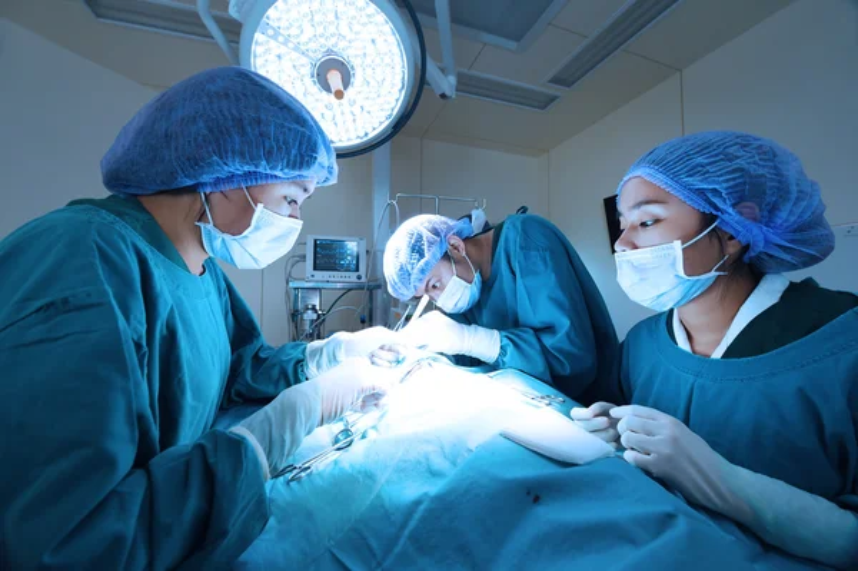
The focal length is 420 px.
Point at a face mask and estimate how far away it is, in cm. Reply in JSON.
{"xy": [662, 275], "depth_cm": 61.9}
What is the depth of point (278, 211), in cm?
60.5
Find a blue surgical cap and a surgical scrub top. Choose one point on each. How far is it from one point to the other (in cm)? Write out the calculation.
Blue surgical cap: pixel (219, 139), depth ≈ 50.5 cm
Surgical scrub top: pixel (764, 389), depth ≈ 53.0 cm
Offset across the image ≈ 74.5 cm
Depth offset = 53.0 − 50.5 = 2.5 cm
Total distance = √(offset across the image² + depth offset²) = √(74.5² + 2.5²) = 74.5 cm
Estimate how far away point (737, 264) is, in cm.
63.1
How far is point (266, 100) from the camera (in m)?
0.527
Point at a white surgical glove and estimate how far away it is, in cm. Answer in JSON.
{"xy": [309, 411], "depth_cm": 56.2}
